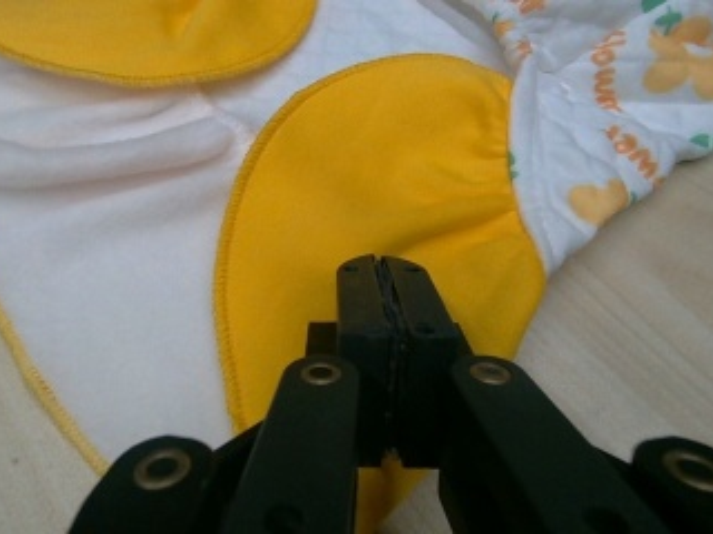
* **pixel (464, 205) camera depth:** 10.8 cm
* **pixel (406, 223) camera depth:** 10.4 cm
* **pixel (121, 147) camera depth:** 13.5 cm
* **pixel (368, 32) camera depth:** 16.3 cm
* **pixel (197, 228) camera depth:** 12.7 cm
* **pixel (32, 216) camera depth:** 12.8 cm
